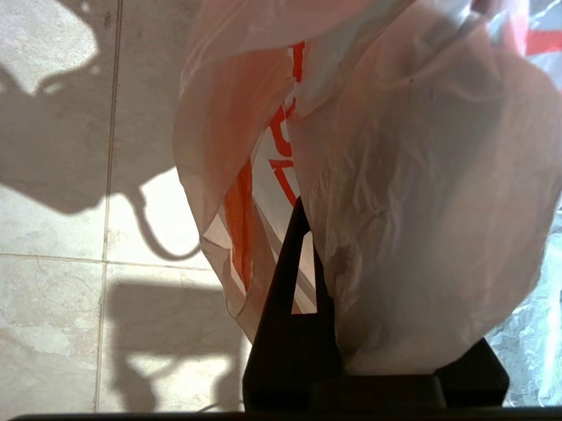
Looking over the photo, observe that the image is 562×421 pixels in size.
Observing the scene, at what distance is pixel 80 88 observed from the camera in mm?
285

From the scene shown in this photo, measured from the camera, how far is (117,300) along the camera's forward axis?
362 millimetres

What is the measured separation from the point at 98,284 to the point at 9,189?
0.104m

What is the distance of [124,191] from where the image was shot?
321 millimetres

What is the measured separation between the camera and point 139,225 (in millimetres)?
335

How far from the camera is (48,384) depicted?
38.6 centimetres

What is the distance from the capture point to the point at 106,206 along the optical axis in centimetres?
32.3

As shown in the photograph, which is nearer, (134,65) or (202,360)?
(134,65)

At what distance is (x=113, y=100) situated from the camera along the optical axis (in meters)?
0.292

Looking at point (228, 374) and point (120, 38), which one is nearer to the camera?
point (120, 38)

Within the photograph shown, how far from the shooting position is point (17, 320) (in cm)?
35.2

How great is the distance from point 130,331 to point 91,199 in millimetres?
141

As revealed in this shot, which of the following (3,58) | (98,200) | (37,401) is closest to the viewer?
(3,58)

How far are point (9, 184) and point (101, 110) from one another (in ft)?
0.303

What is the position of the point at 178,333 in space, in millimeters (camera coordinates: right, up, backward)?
(-103, -125, -390)

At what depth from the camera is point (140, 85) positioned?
0.953 ft

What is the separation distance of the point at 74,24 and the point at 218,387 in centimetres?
37.1

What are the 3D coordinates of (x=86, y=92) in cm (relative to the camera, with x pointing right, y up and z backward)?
(-14.1, 8.6, -28.7)

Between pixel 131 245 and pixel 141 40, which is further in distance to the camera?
pixel 131 245

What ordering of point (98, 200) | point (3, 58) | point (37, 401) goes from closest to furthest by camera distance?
1. point (3, 58)
2. point (98, 200)
3. point (37, 401)

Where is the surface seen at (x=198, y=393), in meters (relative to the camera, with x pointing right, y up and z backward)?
(-0.092, -0.206, -0.428)

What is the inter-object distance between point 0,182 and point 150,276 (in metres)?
0.135

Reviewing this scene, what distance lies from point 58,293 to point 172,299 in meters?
0.096
